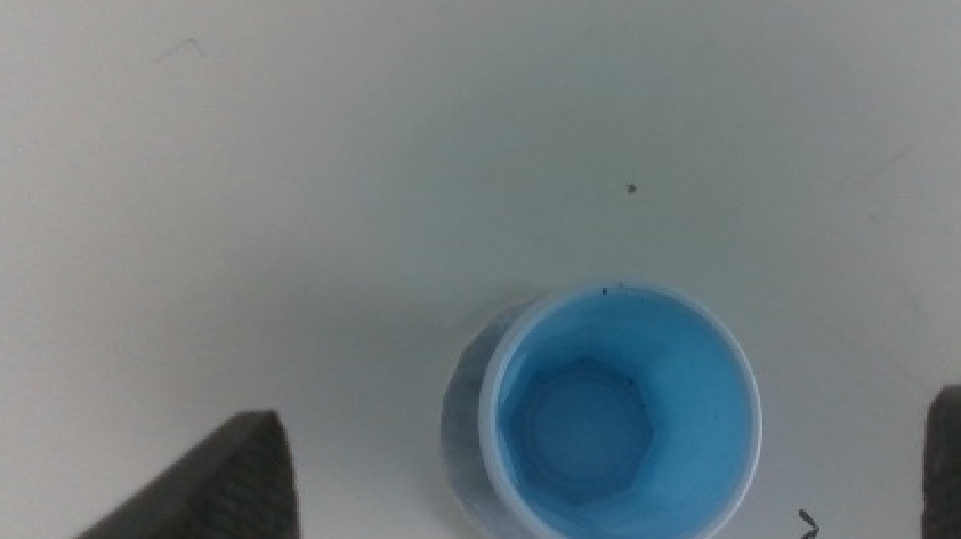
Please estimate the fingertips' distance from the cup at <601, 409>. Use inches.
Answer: 8.3 inches.
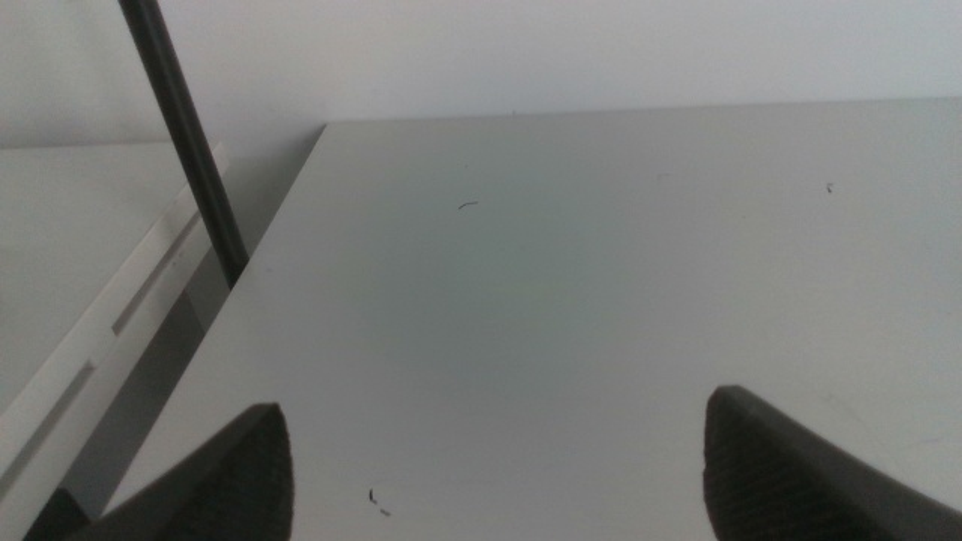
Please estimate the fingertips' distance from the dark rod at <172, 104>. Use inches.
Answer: 13.9 inches.
